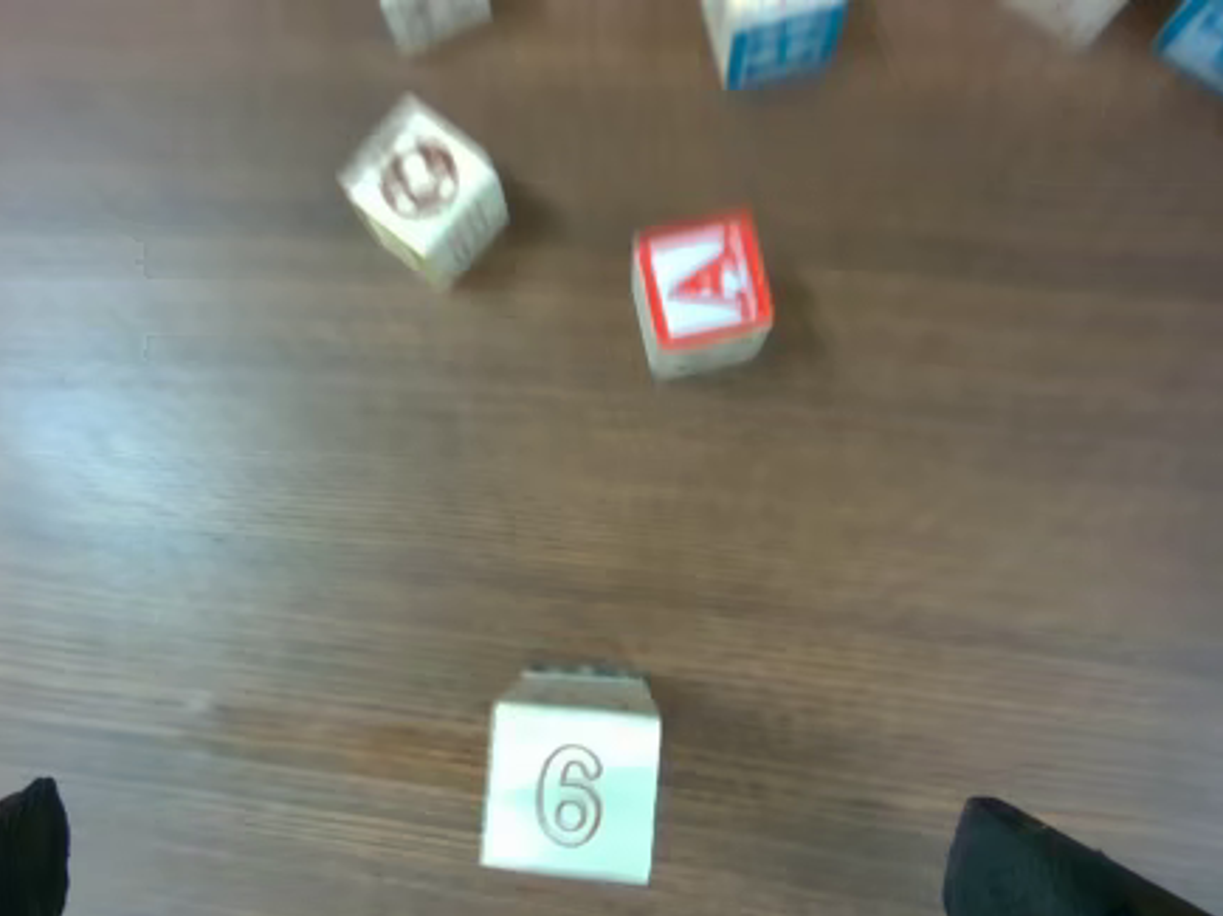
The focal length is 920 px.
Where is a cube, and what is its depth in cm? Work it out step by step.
Pixel: (576, 720)
Edges: (488, 766), (657, 779)
Apparent size = sqrt((657 - 488)^2 + (779 - 766)^2) = 169 px
Actual size: about 3.0 cm
Distance = focal length * actual size / apparent size = 920 * 3.0 / 169 = 16.3 cm
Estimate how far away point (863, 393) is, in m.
0.255
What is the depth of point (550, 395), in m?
0.265
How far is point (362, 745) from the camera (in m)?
0.261
